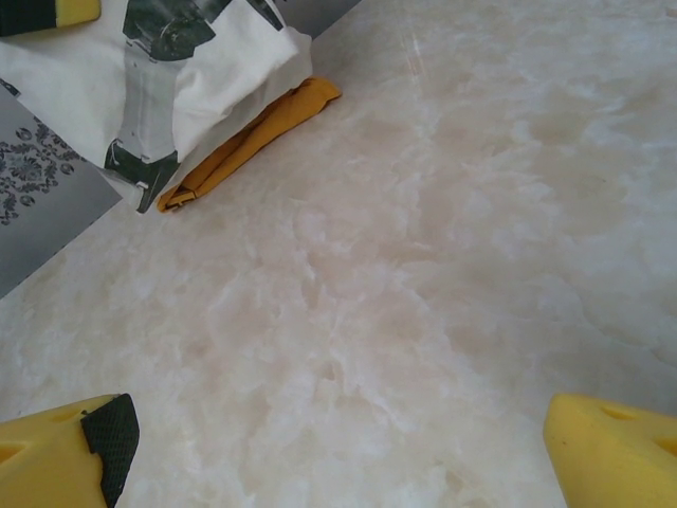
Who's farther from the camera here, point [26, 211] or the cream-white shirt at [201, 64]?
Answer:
Given point [26, 211] and the cream-white shirt at [201, 64], the farther one from the lens is point [26, 211].
